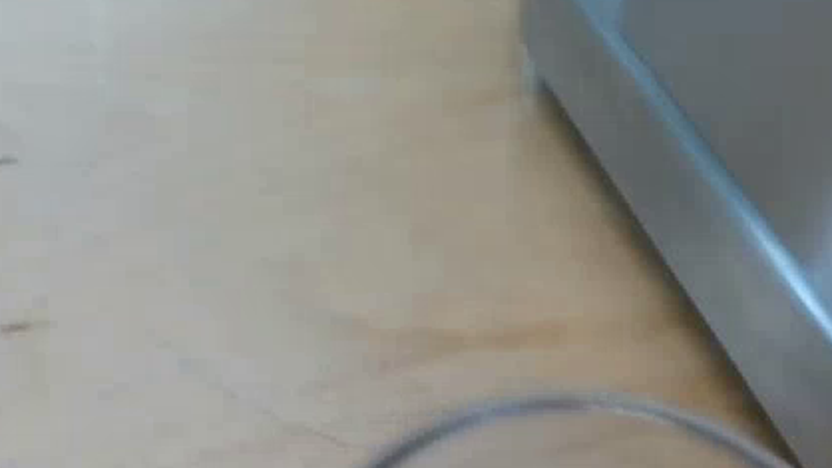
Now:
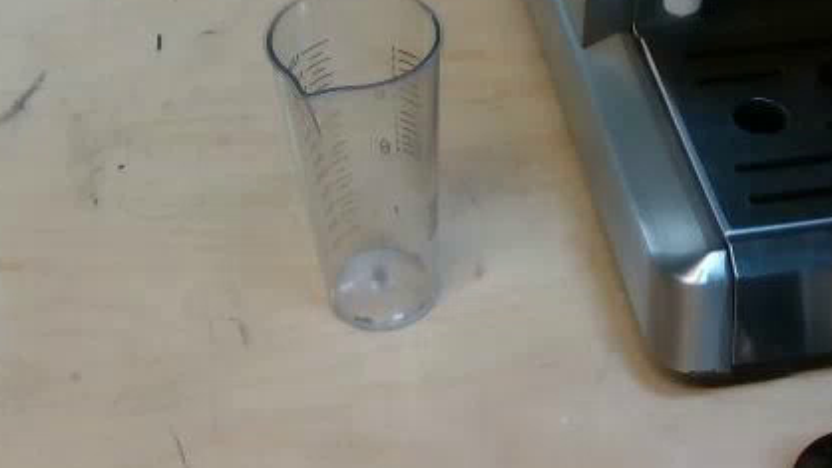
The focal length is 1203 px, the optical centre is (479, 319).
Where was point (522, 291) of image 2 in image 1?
out of view
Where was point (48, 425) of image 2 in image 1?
out of view
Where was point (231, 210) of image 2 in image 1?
out of view
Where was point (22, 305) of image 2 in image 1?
out of view
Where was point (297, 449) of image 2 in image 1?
out of view
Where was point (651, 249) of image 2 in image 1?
out of view
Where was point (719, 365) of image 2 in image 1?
out of view
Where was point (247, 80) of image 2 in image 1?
[107, 432]
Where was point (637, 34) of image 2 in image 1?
out of view
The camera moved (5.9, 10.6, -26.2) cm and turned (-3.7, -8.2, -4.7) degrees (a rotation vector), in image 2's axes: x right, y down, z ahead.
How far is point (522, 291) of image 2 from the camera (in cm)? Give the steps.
Match in image 1: out of view, so can't triangulate
Depth ≈ 44.5 cm
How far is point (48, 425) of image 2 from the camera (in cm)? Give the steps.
Match in image 1: out of view, so can't triangulate
Depth ≈ 40.7 cm
